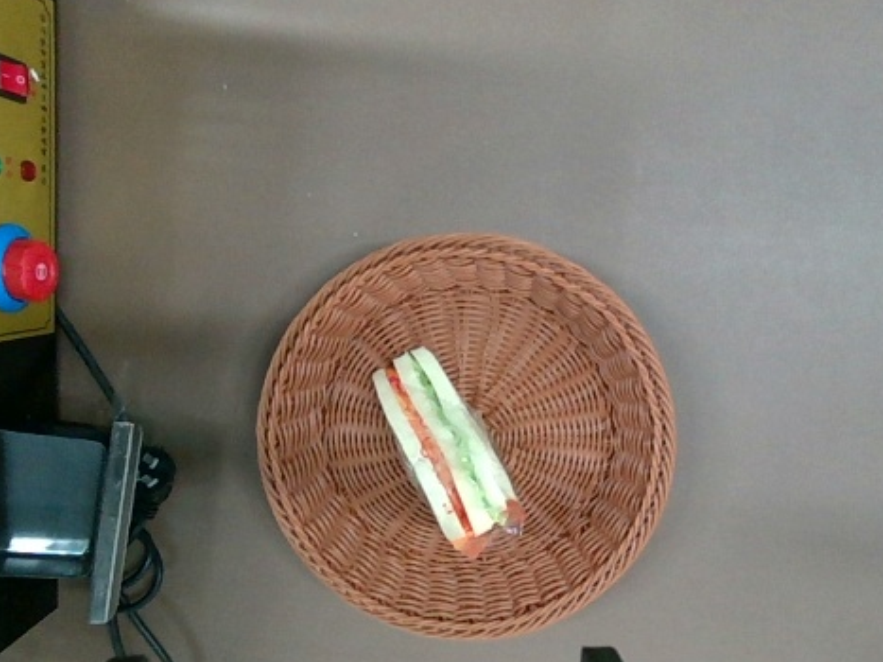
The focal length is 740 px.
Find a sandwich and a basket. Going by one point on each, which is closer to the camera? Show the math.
Sandwich: at (445, 445), depth ≈ 48.1 cm
Basket: at (541, 348), depth ≈ 54.2 cm
Comparison: 48.1 < 54.2
Answer: sandwich
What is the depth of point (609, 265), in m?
0.541
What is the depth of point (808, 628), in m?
0.590
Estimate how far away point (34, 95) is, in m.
0.497
